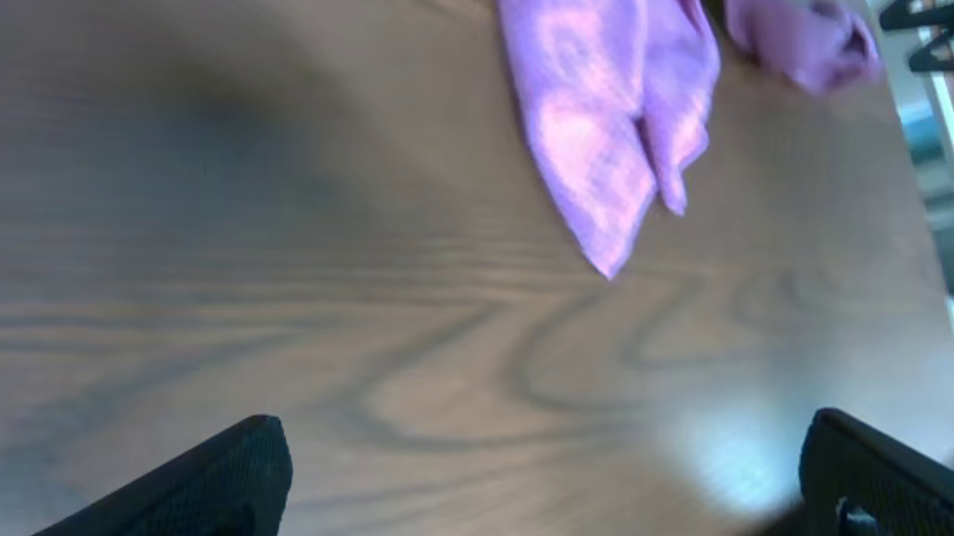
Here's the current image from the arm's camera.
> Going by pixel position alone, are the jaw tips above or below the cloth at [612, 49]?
Below
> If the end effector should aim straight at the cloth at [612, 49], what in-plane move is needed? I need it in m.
0.055 meters right, 0.020 meters up
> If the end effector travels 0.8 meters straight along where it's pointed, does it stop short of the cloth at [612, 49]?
No
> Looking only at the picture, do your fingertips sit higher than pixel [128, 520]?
Yes
